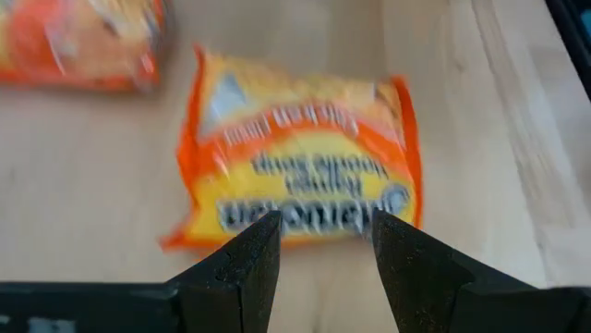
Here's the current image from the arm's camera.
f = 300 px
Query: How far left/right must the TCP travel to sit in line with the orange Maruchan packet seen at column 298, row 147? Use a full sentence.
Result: To line the gripper up with the orange Maruchan packet seen at column 298, row 147, it needs to move 0.010 meters left.
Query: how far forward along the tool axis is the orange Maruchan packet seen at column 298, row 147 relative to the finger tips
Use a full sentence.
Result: In the gripper's forward direction, the gap from the tips to the orange Maruchan packet seen at column 298, row 147 measures 0.044 meters.
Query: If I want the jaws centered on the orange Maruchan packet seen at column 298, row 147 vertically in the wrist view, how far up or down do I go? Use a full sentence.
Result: Relative to where the jaws point in the wrist view, the orange Maruchan packet seen at column 298, row 147 is 0.015 meters up.
